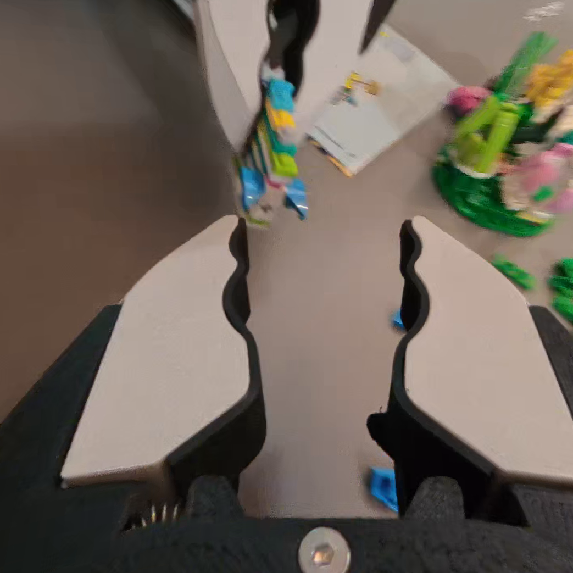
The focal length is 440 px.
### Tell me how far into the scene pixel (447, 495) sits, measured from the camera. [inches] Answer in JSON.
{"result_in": 2.3}

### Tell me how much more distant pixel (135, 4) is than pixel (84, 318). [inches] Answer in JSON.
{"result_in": 2.8}

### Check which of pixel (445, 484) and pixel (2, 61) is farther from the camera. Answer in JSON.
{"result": "pixel (2, 61)"}

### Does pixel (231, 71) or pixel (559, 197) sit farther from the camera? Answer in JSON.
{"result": "pixel (559, 197)"}

